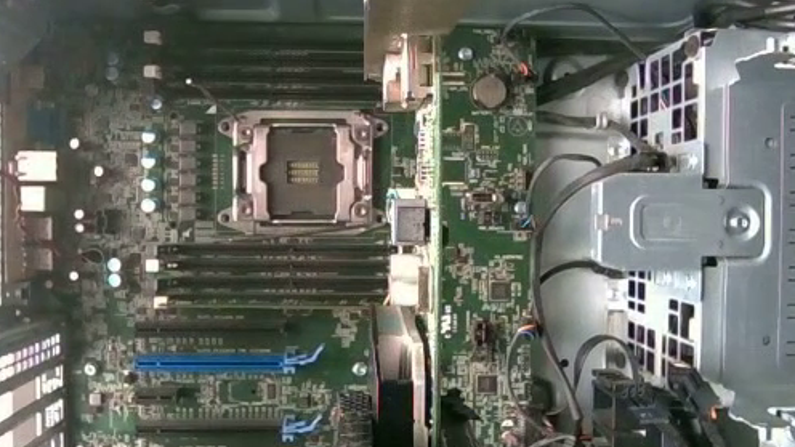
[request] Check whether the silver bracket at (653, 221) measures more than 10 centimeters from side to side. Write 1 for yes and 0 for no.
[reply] 0
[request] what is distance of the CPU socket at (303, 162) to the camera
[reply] 38.4 centimeters
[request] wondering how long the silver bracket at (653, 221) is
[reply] 8.7 centimeters
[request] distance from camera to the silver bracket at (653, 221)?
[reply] 31.2 centimeters
